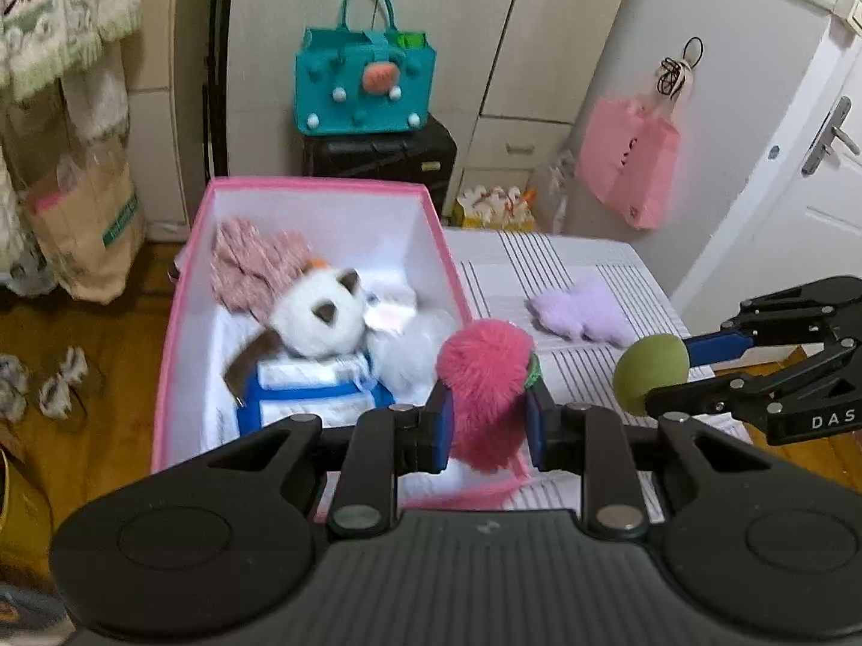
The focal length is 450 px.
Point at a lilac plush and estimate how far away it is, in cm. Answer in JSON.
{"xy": [580, 315], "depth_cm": 46.3}
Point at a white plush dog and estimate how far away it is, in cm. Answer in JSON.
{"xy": [325, 318], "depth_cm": 32.4}
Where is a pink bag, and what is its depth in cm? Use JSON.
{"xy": [628, 171], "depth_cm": 107.6}
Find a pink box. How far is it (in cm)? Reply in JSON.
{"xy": [180, 333], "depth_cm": 24.3}
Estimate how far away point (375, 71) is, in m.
0.800
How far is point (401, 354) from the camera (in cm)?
32.7
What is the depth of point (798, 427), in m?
0.148
